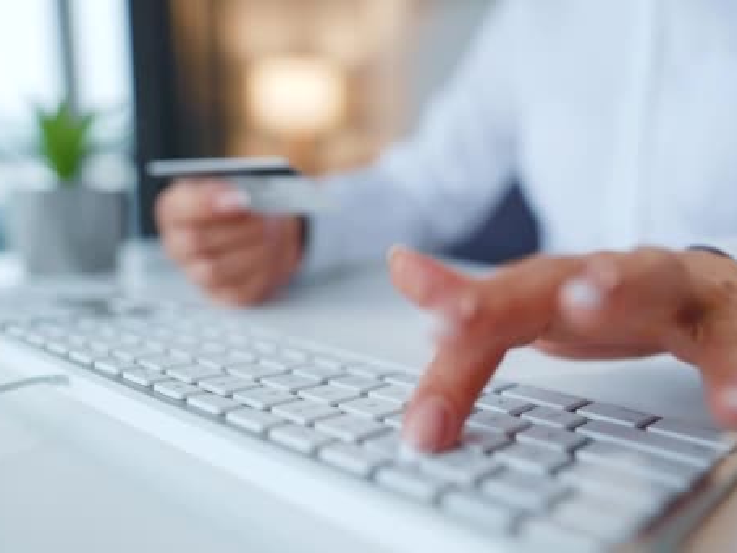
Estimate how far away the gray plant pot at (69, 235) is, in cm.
72.7
